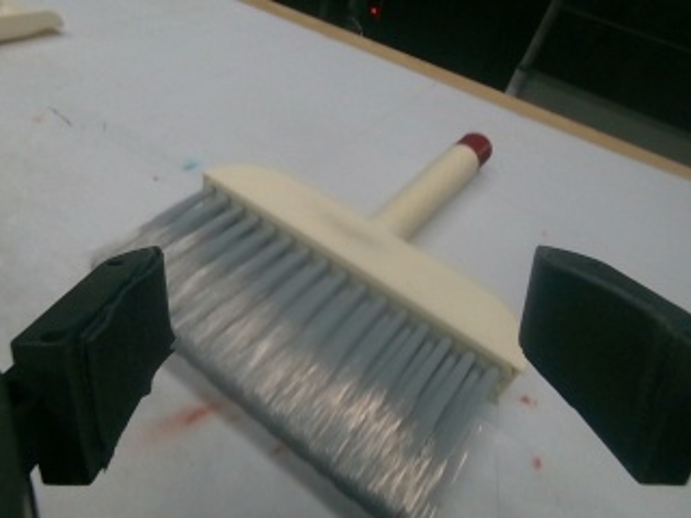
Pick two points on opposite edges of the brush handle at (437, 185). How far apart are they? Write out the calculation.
Real span: about 2.0 cm
Endpoints: (424, 171), (449, 198)
Span in the image = sqrt((449 - 424)^2 + (198 - 171)^2) = 37 px
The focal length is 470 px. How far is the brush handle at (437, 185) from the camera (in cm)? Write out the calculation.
Depth = focal length * real span / span in the image = 470 * 2.0 / 37 = 25.4 cm
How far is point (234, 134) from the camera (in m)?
0.295
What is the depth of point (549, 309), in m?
0.089
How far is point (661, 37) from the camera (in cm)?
129.6
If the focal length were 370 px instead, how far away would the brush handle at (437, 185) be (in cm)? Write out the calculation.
Depth = focal length * real span / span in the image = 370 * 2.0 / 37 = 20.0 cm
